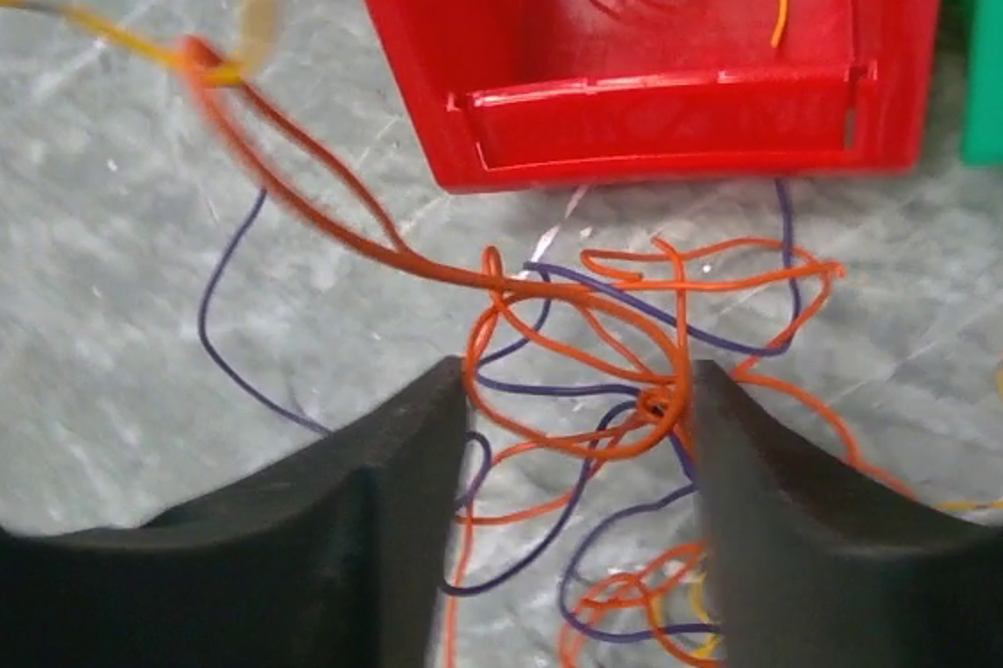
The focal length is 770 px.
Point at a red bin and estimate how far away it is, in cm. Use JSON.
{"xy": [658, 123], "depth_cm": 18.2}
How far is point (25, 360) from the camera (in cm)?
26.3
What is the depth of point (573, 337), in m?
0.220
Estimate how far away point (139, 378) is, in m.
0.251
